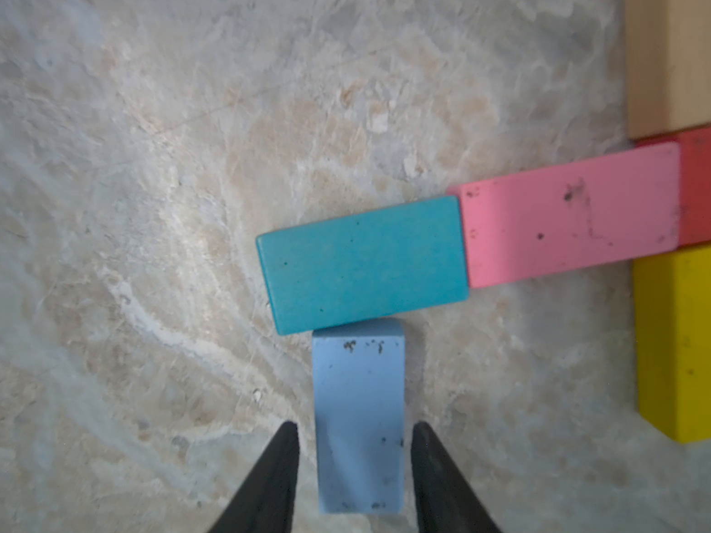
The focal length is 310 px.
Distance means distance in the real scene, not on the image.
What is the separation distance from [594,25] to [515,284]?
0.255ft

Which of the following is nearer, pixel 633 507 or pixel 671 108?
pixel 671 108

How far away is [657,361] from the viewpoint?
0.339 feet

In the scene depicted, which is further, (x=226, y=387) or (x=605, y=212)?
(x=226, y=387)

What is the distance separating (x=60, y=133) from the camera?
0.097 meters

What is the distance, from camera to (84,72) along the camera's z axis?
9.4cm

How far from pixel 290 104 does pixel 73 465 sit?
0.151m

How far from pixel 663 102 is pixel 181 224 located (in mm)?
149

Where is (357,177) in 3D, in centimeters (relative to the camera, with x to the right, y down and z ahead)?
(0.1, -2.7, 10.0)

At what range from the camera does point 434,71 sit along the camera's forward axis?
0.309 ft

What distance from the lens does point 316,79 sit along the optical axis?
0.310 feet

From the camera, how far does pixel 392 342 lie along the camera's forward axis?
0.307 feet

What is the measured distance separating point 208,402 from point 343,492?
2.26 inches

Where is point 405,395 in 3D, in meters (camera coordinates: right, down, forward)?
(0.019, 0.045, 0.116)

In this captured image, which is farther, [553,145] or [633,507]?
[633,507]

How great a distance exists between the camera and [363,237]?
0.294 feet

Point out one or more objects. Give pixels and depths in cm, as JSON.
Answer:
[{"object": "teal block", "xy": [360, 264], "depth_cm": 9.1}, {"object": "light blue block", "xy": [358, 417], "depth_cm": 9.9}, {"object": "worktop", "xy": [82, 228], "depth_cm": 10.3}]

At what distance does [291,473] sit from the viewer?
3.47 inches
